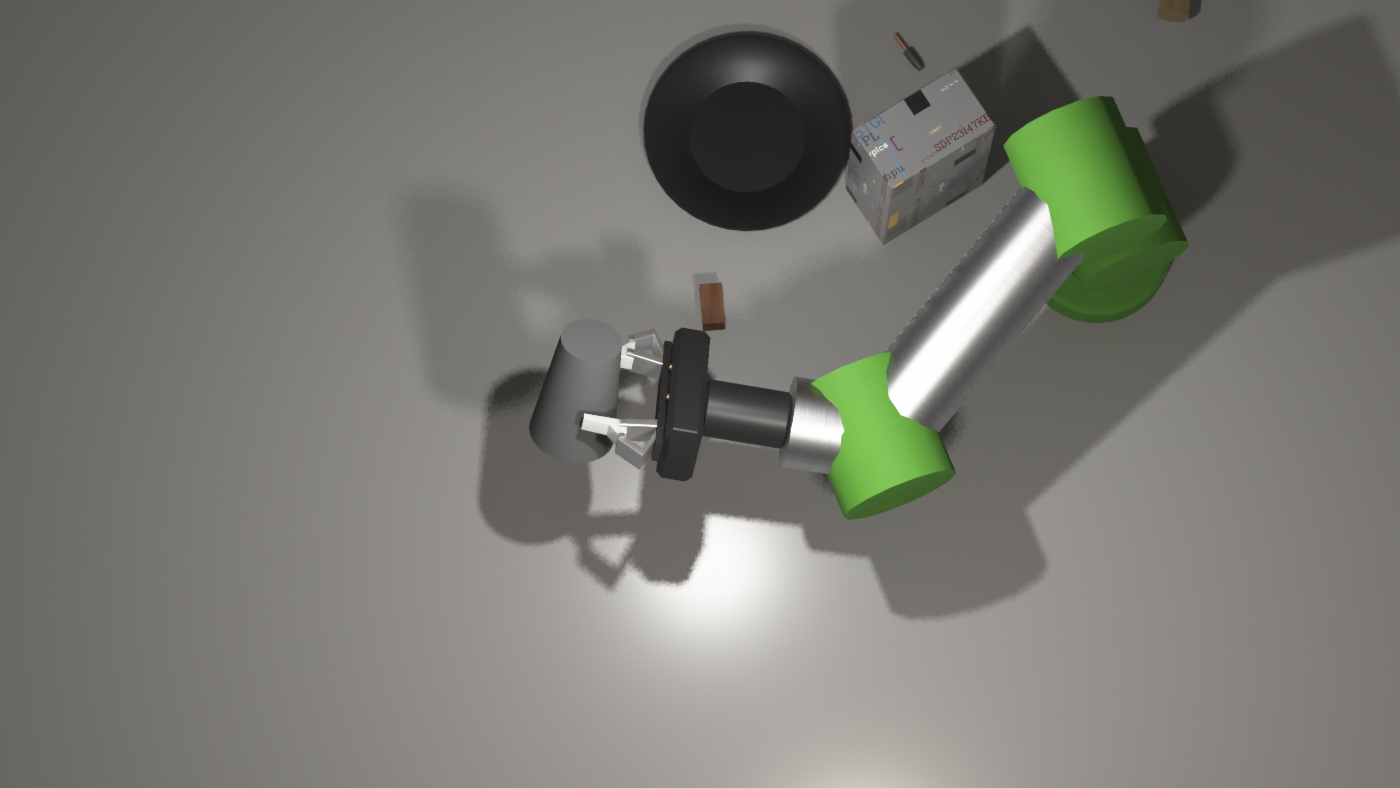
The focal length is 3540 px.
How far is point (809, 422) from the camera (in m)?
2.729
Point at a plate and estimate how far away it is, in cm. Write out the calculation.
Pixel: (747, 132)
Edges: (747, 35), (747, 230)
Size in the image = 230 - 35 = 195 px
Real size ~ 17.2 cm
Distance = focal length * real size / size in the image = 3540 * 17.2 / 195 = 312.2 cm
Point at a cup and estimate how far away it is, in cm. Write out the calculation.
Pixel: (578, 392)
Edges: (568, 461), (583, 319)
Size in the image = sqrt((583 - 568)**2 + (461 - 319)**2) = 143 px
Real size ~ 11.4 cm
Distance = focal length * real size / size in the image = 3540 * 11.4 / 143 = 282.2 cm
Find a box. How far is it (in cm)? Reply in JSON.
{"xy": [919, 155], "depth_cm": 283.2}
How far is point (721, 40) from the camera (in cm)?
301.3
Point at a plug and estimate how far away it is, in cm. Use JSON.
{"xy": [909, 54], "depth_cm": 301.7}
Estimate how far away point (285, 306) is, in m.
2.979
